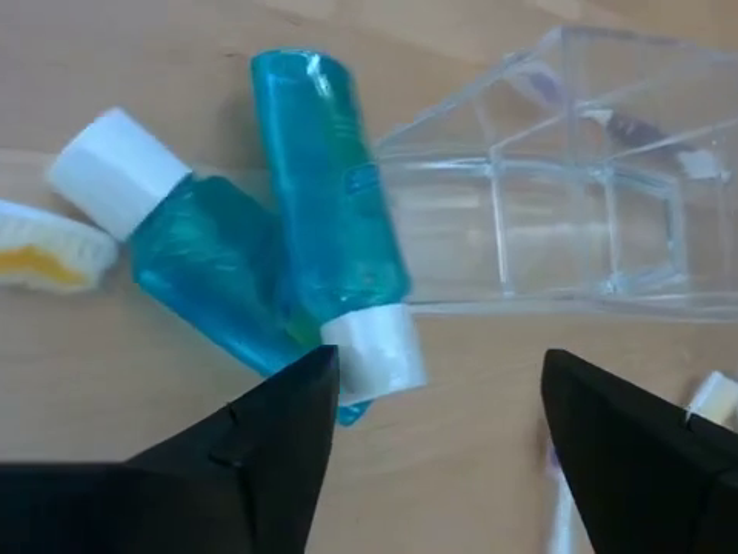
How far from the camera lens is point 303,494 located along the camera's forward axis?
0.267 ft

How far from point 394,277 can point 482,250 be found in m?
0.08

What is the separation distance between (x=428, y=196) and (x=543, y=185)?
61 mm

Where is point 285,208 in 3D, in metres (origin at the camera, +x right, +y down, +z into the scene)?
(-0.020, -0.017, 0.122)

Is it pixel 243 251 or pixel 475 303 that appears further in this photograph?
pixel 475 303

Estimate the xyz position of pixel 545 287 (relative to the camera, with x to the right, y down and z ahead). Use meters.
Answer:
(0.072, 0.004, 0.201)

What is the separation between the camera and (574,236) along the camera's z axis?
212 millimetres

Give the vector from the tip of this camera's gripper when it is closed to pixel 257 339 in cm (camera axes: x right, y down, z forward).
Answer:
(-4.2, -0.5, 1.2)

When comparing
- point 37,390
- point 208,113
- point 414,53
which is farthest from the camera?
point 414,53

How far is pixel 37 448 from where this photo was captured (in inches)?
4.54

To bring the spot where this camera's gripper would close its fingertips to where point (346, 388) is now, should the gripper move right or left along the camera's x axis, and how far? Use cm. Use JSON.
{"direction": "left", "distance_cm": 2.1}

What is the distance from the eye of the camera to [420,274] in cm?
17.1

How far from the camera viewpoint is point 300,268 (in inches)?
4.66

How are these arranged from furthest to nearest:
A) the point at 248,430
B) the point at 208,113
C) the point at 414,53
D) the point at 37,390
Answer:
the point at 414,53, the point at 208,113, the point at 37,390, the point at 248,430

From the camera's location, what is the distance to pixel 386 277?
11.9cm

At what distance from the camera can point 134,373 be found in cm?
12.6

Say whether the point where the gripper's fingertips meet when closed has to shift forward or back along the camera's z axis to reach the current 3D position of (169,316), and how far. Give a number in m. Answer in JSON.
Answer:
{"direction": "forward", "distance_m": 0.022}

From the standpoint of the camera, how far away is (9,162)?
0.12 metres

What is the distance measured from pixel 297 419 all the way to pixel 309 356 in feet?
0.08

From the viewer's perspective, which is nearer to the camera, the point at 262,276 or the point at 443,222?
the point at 262,276

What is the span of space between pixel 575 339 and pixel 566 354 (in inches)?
4.83

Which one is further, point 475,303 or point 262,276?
point 475,303

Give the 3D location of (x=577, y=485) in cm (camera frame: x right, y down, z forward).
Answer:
(3.7, 3.7, 8.6)

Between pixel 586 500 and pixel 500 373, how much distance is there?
0.10 metres

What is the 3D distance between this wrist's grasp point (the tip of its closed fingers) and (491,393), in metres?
0.08

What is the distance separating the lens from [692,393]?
0.828 ft

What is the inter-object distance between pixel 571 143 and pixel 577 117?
0.046 ft
